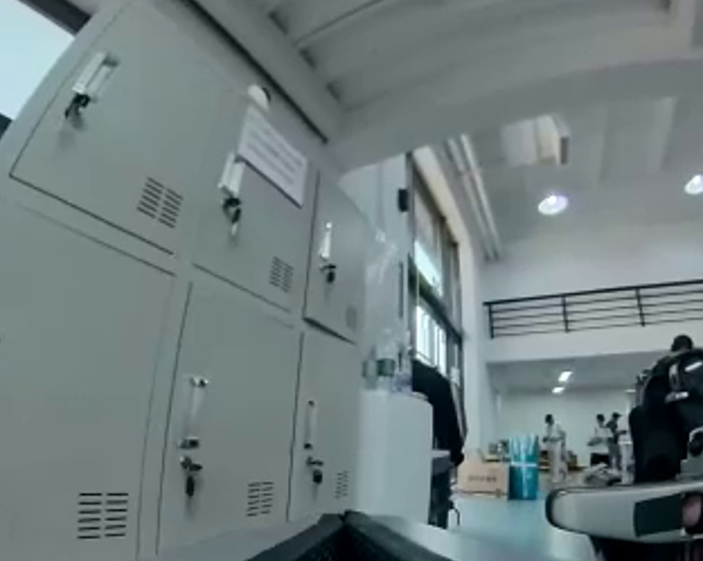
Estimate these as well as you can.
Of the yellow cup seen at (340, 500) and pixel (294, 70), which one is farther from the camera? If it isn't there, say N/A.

N/A

